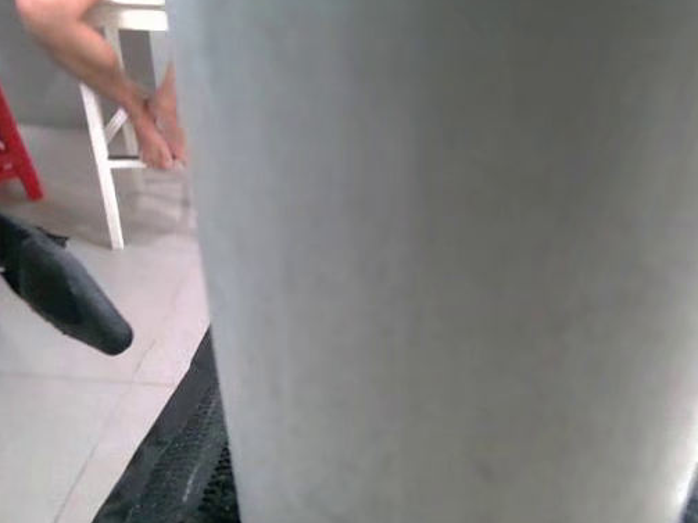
**Question:** i need the depth for the spot at pixel (496, 24)
Reply in plain English.
**Answer:** 4 cm from the camera.

**Question:** How far back from the lens is the spot at pixel (154, 489)? Reply in plain English.
**Answer:** The spot at pixel (154, 489) sits about 6 cm away.

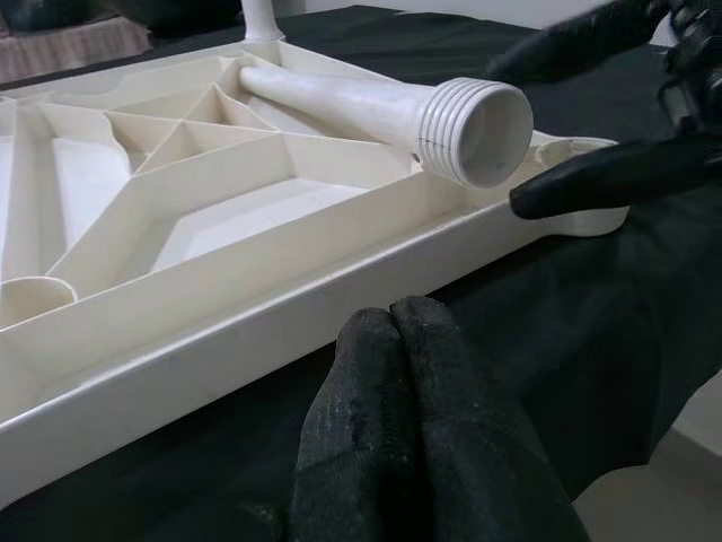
**Question:** i need the depth for the spot at pixel (167, 145)
Reply in plain English.
**Answer:** 28 cm from the camera.

**Question:** How far back from the lens is the spot at pixel (681, 225)? Reply in plain English.
**Answer:** The spot at pixel (681, 225) sits about 25 cm away.

